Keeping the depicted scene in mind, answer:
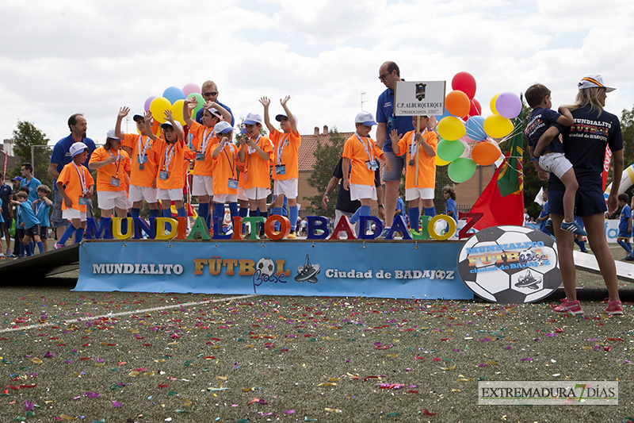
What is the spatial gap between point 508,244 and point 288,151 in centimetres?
386

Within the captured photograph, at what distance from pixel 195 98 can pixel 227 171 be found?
1.64 m

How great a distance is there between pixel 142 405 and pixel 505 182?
492 centimetres

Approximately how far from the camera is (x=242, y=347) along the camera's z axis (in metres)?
3.61

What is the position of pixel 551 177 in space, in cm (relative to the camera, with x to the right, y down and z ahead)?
(198, -29, 452)

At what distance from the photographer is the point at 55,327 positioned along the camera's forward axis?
424 centimetres

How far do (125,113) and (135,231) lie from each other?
2088 millimetres

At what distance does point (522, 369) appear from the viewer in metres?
2.96

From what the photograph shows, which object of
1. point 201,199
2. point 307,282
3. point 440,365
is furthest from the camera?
point 201,199

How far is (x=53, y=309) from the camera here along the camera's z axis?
202 inches

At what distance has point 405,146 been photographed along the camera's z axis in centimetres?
729

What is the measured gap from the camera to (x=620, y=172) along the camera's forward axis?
4523 millimetres

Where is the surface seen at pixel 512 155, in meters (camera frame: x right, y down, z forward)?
(2.27, -0.64, 6.22)

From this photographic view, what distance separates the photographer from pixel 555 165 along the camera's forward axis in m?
4.36

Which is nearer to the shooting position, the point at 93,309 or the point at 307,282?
the point at 93,309

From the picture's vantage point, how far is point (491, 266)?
542 centimetres

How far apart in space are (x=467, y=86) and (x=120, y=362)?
23.2 feet

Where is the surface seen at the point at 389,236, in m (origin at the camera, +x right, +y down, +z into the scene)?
(0.82, 0.28, 6.07)

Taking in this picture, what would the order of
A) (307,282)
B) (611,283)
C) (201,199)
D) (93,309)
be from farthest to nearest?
(201,199) → (307,282) → (93,309) → (611,283)

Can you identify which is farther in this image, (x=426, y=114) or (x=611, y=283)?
(x=426, y=114)

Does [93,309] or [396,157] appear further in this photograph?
[396,157]

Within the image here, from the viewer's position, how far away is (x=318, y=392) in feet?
8.73

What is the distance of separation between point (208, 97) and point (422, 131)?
138 inches
